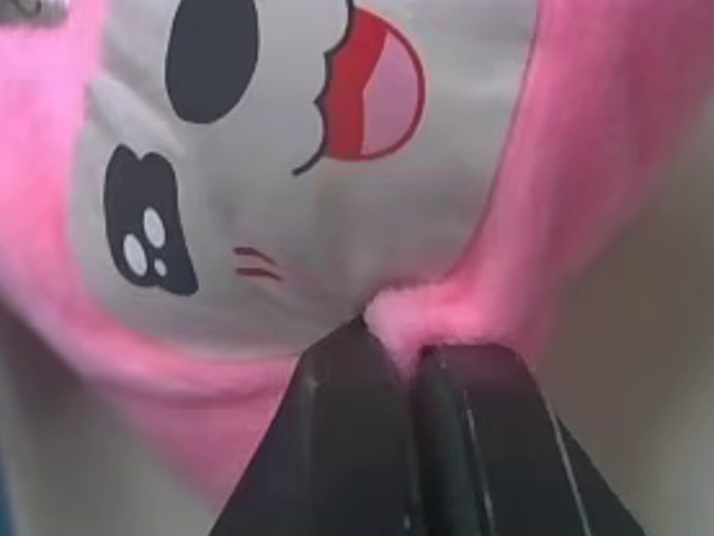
Prompt: Less than 3 centimetres from the camera: is that where the pink plush toy at [354, 27] is? (Y/N)
Response: N

Prompt: What depth would a depth sensor at the camera report for point [284, 16], in cm? Round it. Say it as you would aloud.
Response: nine centimetres

Prompt: Quick one: point [503, 11] or point [109, 143], which is farther out from the camera?
Response: point [109, 143]

Prompt: point [431, 27] further than 13 centimetres from cam
(Y/N)
Response: N

Prompt: So how far away from us is point [465, 65] in this picture, in cm? Round it. Say it as you would aloud.
Response: eight centimetres

Prompt: What's the distance to point [122, 320] from the camera position, in cm? Round it. Say it as you would aloud.
Response: eleven centimetres

